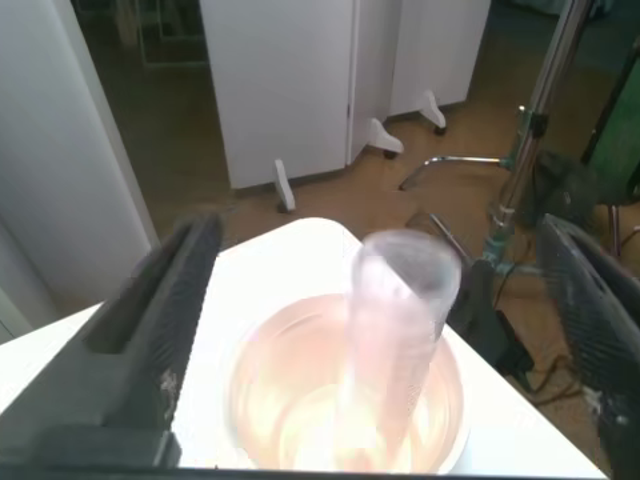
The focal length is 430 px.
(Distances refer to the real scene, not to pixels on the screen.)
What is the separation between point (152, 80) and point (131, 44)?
452 mm

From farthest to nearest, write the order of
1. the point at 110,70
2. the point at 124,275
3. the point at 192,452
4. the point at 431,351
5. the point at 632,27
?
1. the point at 632,27
2. the point at 110,70
3. the point at 124,275
4. the point at 192,452
5. the point at 431,351

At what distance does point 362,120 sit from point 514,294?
0.746 meters

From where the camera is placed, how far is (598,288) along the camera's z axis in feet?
0.306

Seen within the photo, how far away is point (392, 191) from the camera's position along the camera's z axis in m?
1.486

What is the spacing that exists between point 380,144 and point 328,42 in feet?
1.617

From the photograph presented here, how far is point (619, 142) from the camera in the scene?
1375 millimetres

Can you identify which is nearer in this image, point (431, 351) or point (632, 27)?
point (431, 351)

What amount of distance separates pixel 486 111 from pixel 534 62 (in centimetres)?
71.4

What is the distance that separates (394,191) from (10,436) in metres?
1.466

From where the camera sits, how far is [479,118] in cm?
187.1

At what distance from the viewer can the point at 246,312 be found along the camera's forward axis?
26.3 centimetres

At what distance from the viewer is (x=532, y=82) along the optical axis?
2.142 metres

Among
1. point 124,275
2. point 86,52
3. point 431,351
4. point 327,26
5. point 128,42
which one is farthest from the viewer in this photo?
point 128,42

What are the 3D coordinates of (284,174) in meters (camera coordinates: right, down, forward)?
(-0.111, -0.211, 1.396)

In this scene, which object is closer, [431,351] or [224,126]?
[431,351]

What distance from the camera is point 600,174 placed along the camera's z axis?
1.475m

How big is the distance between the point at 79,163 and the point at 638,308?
35.32 inches

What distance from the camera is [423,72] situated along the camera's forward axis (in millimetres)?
1711

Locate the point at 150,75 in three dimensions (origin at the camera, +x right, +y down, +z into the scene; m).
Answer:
(-0.810, -0.788, 2.110)

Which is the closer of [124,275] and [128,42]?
[124,275]

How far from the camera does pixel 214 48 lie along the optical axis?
111.0 cm

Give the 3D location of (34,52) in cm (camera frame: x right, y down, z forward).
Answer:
(-43.1, -28.3, 67.2)
